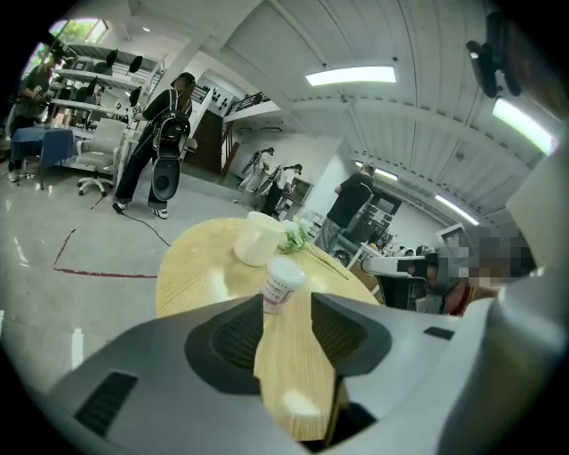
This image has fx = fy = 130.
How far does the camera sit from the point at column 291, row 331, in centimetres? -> 17.8
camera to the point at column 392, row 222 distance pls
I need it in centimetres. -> 390.2
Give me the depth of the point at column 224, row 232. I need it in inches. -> 13.0
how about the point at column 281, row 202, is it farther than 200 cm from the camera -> yes
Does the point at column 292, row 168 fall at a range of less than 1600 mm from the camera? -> no
